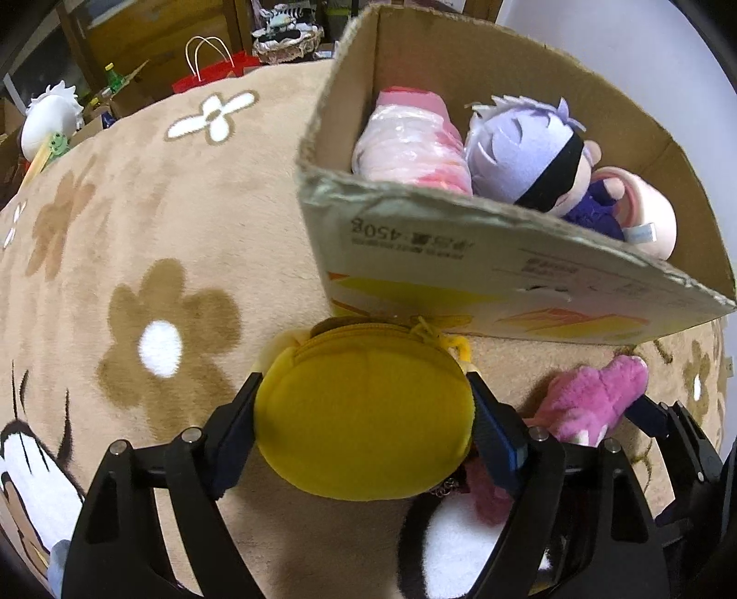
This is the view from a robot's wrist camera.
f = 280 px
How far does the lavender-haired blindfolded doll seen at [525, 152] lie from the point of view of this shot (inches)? Around 4.0 inches.
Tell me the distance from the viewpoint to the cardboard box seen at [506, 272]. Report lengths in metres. It's 0.063 metres away.
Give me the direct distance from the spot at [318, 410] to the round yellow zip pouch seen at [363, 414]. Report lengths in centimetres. 1.5 centimetres
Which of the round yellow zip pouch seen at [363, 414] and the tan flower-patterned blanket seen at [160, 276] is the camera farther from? The tan flower-patterned blanket is more distant.
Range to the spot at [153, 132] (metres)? About 0.191 metres from the camera.
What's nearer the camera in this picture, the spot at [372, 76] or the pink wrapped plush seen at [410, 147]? The pink wrapped plush seen at [410, 147], it seems.
